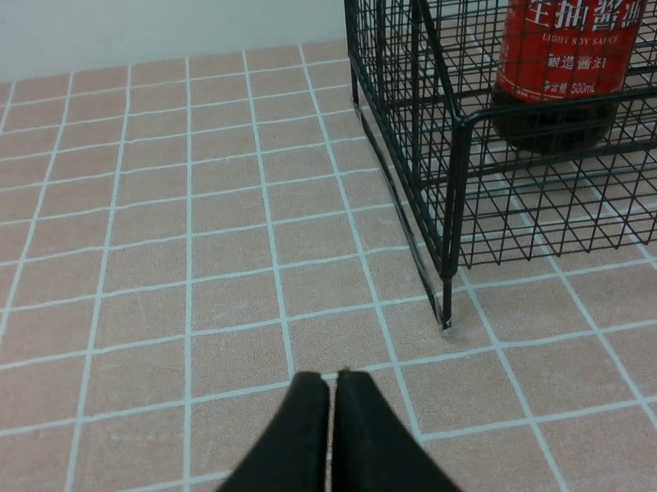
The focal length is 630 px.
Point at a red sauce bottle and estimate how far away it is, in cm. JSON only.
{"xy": [570, 36], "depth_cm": 30.2}
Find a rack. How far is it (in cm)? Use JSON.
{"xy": [507, 204], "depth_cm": 35.3}
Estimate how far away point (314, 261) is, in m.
0.351
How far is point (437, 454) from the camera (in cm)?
26.1
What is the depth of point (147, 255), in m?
0.364
